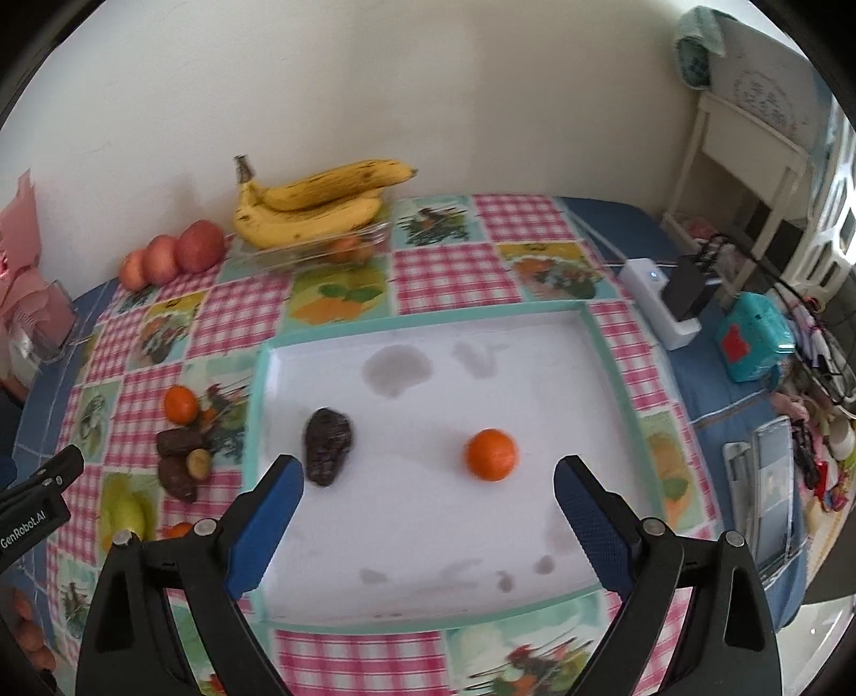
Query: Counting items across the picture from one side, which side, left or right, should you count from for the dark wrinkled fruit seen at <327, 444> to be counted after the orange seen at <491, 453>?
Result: Right
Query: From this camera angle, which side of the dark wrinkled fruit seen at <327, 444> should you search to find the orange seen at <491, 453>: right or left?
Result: Right
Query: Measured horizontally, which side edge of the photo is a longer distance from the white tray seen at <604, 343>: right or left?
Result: Left
